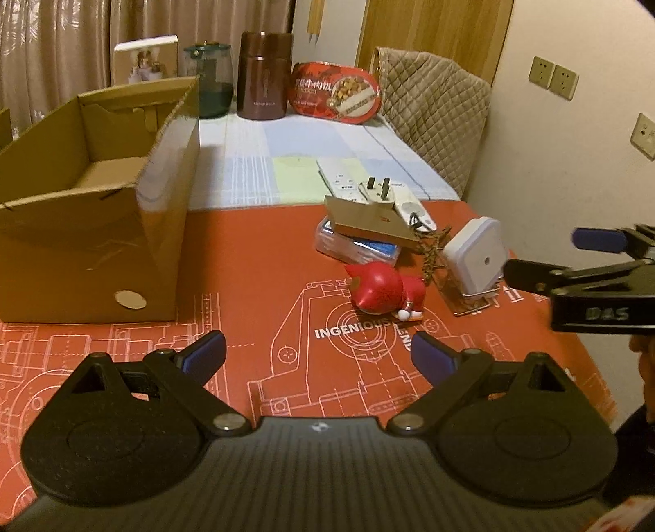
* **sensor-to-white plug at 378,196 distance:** 38.4 centimeters
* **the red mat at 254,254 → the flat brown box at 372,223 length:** 12.4 centimeters
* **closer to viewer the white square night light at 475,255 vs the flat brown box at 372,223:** the white square night light
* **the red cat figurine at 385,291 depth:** 24.0 centimeters
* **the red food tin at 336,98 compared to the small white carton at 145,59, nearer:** the small white carton
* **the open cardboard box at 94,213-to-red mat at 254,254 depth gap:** 15.9 centimeters
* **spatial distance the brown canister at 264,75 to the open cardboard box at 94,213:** 51.3 centimeters
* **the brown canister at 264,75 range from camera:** 52.8 centimeters
